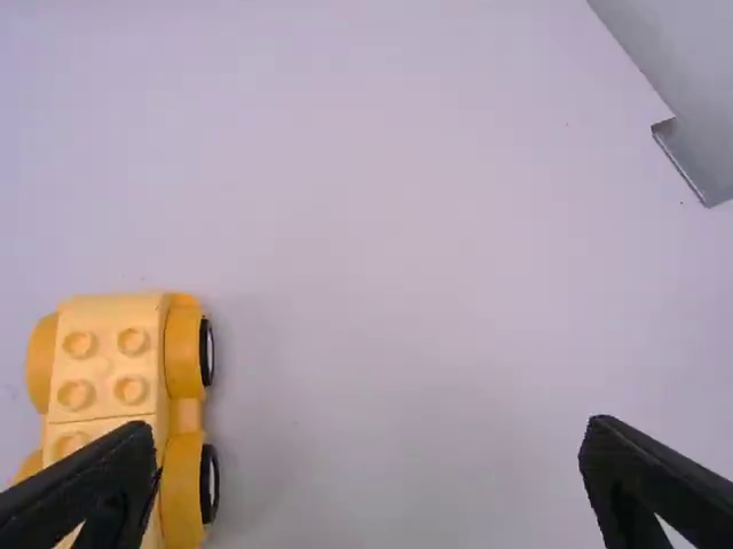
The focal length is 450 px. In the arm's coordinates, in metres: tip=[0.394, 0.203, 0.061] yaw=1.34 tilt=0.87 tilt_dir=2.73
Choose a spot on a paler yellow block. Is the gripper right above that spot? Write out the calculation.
Paler yellow block: pixel (112, 360)
Where the gripper would land: (323, 455)
Error right in the picture ≈ -0.073 m
Error up in the picture ≈ 0.028 m
Picture right, in the arm's axes = (cos(yaw), sin(yaw)) = (cos(1.34), sin(1.34)) = (0.229, 0.973)
Picture up, in the arm's axes = (-sin(yaw), cos(yaw)) = (-0.973, 0.229)
Move = error right × picture right + error up × picture up = -0.073 × (0.229, 0.973) + 0.028 × (-0.973, 0.229) = (-0.044, -0.065) m
Target = tip + move = (0.394, 0.203) + (-0.044, -0.065) = (0.350, 0.138) m
Distance to move = √((-0.044)² + (-0.065)²) = 0.078 m
Lined up (within 0.02 m)? 0.078 ≥ 0.02, so no
